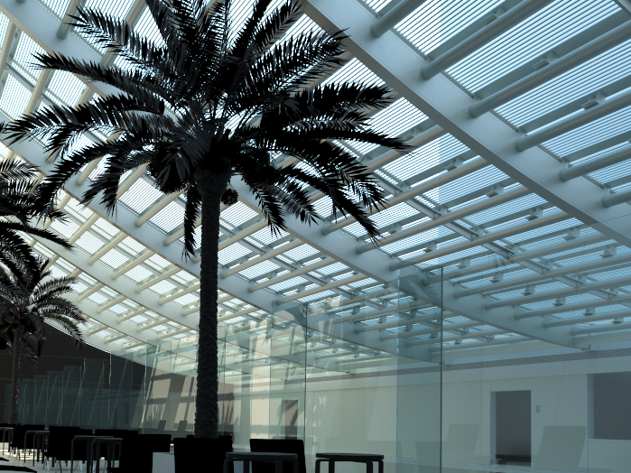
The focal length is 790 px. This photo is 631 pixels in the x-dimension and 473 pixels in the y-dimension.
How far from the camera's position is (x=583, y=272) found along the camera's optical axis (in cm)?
633

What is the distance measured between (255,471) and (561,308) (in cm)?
408

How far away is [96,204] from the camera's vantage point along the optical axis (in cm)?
2168

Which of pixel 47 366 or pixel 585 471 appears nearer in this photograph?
pixel 585 471

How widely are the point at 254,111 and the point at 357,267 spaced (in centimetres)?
852

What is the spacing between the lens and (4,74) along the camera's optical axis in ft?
63.6

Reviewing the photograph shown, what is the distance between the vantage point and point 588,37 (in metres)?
10.8

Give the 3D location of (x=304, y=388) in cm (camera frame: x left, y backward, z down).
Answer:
(13, -1008, 196)

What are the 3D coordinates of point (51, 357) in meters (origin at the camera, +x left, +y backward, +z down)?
(13.16, -38.05, 5.90)

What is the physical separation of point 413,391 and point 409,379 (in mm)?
123

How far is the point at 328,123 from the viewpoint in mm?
11774

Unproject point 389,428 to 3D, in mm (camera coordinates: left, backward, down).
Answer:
(-802, -8301, 2044)

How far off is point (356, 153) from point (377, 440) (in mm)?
7621

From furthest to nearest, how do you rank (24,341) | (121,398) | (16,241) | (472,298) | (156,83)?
(24,341)
(121,398)
(16,241)
(156,83)
(472,298)

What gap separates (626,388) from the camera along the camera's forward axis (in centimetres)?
577

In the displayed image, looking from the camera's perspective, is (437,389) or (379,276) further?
(379,276)

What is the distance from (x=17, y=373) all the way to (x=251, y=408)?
17.8 m

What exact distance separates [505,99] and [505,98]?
24mm

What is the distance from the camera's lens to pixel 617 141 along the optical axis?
12351 millimetres

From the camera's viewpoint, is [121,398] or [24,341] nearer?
[121,398]

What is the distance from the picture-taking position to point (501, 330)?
7029 mm

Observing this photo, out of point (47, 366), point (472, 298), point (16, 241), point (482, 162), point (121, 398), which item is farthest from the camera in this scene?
point (47, 366)

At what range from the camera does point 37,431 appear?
18.0 metres
